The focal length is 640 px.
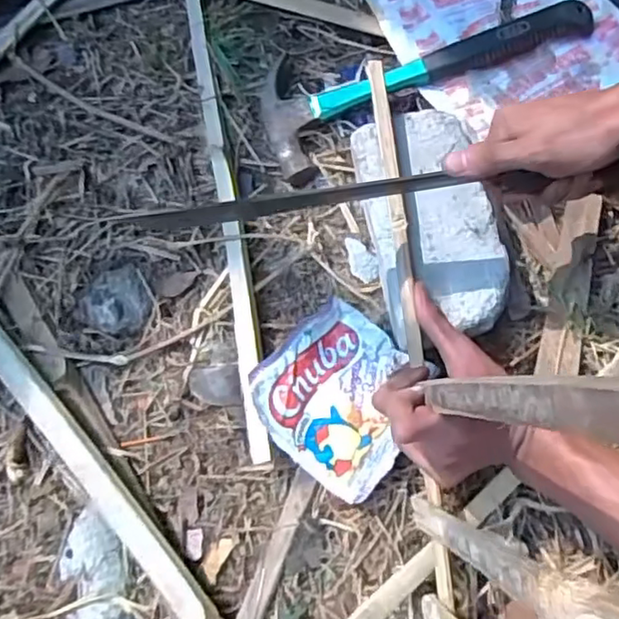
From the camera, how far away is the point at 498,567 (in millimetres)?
288

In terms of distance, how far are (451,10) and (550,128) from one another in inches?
10.68

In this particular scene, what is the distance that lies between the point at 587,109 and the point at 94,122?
0.47 metres

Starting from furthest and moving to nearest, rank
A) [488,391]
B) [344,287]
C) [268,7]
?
[268,7] → [344,287] → [488,391]

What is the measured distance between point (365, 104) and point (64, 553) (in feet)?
1.46

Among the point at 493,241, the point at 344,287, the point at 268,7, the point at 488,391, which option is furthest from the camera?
the point at 268,7

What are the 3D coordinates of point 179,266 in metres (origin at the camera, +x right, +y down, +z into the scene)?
(-0.108, -0.042, 0.586)

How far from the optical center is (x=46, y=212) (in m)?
0.61

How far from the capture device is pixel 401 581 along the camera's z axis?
18.90 inches

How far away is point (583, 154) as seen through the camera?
37.8cm

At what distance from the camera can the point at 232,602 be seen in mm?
522

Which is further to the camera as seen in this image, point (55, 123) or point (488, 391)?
point (55, 123)

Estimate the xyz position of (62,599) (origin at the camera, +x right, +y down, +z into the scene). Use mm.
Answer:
(-172, 205, 538)

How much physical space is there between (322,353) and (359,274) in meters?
0.08

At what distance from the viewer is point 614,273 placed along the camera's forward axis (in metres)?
0.53

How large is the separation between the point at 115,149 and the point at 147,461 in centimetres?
28.6

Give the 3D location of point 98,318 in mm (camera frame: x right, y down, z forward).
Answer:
(-168, 2, 574)

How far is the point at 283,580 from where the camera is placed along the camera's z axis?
0.52 m

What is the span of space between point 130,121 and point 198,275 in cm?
17.2

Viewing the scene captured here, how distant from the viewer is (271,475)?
54.2 cm

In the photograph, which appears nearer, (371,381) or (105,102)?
(371,381)

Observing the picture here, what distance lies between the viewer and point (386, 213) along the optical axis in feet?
1.64

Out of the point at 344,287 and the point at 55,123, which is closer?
the point at 344,287
